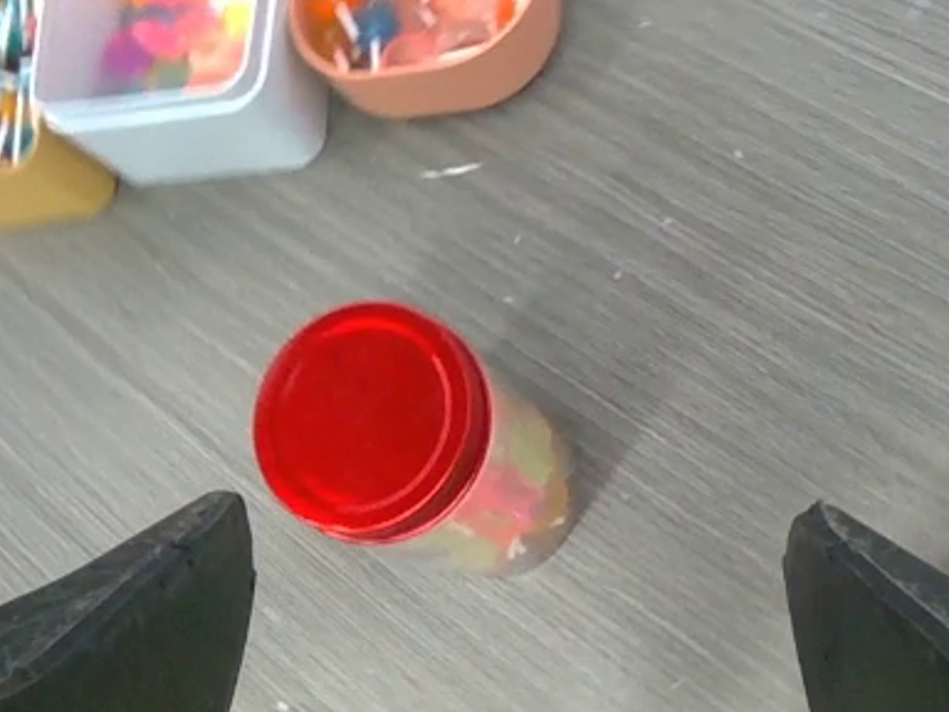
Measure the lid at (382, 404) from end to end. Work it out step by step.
Real span: about 6.2 cm
Endpoints: (305, 521), (438, 321)
Span in pixels = sqrt((438 - 305)^2 + (521 - 321)^2) = 240 px
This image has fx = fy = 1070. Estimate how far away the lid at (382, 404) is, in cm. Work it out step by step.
Depth = focal length * real span / span in pixels = 1070 * 6.2 / 240 = 27.6 cm
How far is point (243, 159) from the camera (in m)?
0.441
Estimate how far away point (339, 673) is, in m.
0.390
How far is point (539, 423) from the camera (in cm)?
33.9
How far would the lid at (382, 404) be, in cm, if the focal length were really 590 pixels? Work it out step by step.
Depth = focal length * real span / span in pixels = 590 * 6.2 / 240 = 15.2 cm
